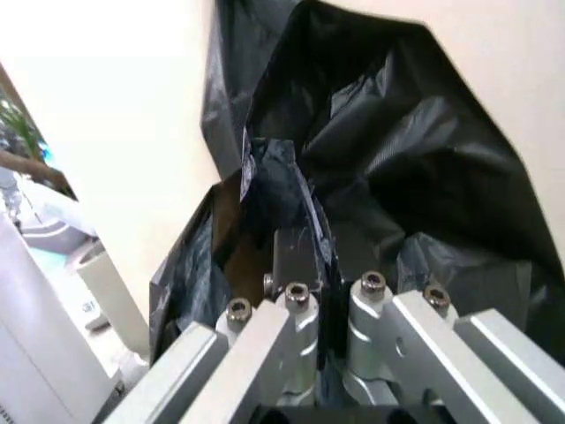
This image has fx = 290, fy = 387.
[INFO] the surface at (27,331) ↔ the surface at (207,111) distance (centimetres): 104.1
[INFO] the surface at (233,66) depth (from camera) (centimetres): 43.7
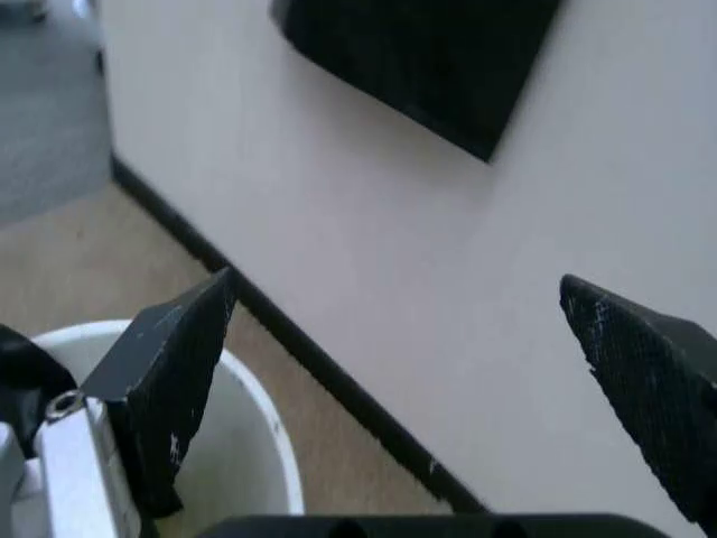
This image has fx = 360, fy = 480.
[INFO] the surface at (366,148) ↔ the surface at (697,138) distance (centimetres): 30.7
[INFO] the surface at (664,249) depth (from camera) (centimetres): 32.2
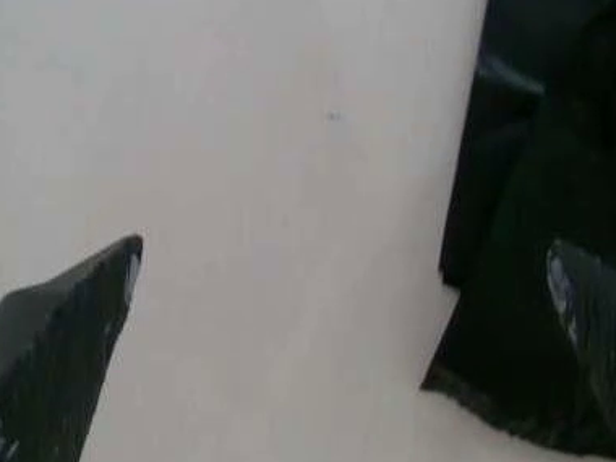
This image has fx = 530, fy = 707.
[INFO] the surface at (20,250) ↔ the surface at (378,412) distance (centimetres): 30.8
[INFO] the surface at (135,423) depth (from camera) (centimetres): 43.1
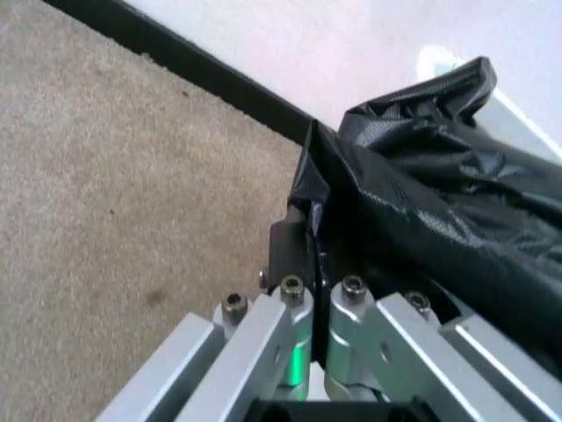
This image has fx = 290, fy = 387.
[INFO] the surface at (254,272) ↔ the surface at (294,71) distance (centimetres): 27.0
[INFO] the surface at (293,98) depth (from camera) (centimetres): 51.4
